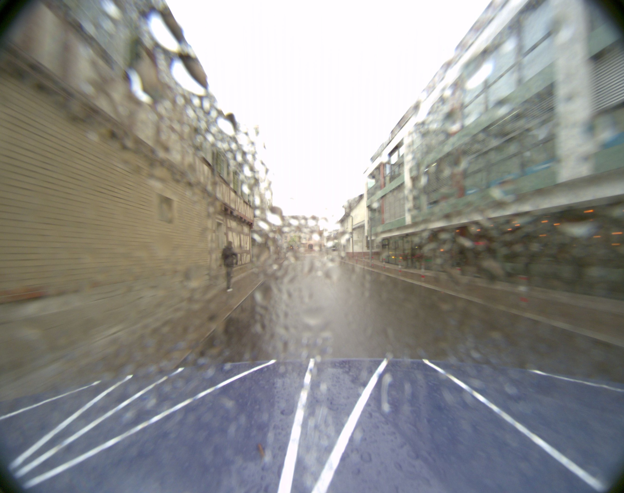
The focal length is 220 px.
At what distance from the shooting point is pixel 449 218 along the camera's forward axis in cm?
1036

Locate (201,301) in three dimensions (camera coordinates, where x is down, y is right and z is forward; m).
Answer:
(1.60, -3.40, 6.66)

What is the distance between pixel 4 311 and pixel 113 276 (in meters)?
1.48

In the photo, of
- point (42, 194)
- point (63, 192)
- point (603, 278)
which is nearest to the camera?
point (42, 194)

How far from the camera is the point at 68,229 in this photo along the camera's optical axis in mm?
3128

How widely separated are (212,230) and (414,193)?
452 inches

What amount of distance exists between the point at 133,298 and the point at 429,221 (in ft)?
42.0

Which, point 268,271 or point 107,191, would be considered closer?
point 107,191

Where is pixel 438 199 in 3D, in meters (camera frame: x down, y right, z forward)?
(-2.49, 6.31, 11.07)

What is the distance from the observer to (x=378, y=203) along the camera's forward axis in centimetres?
2160

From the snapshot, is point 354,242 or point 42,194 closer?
point 42,194

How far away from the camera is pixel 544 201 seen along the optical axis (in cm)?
633

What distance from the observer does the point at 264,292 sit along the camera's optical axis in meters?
8.26

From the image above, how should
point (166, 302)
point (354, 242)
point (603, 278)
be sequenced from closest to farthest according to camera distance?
point (166, 302) < point (603, 278) < point (354, 242)

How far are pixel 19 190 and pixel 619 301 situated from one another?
12.2 metres

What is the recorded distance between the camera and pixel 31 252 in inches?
106

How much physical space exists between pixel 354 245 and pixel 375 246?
261cm

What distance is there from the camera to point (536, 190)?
6291mm

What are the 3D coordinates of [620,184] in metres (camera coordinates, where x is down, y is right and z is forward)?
(-1.43, 6.80, 4.84)

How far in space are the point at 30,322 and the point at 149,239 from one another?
7.97 ft

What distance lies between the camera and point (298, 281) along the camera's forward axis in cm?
1064

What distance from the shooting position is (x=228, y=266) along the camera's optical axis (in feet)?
24.8

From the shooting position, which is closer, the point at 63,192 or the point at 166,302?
the point at 63,192
